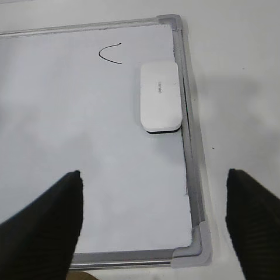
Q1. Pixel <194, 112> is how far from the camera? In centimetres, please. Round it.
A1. 45 cm

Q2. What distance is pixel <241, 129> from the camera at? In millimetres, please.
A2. 426 mm

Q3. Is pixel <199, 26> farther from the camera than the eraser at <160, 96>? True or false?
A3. true

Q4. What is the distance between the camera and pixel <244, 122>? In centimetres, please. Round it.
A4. 43 cm

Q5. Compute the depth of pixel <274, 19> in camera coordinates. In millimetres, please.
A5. 532 mm

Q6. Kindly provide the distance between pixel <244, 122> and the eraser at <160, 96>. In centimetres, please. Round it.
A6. 13 cm

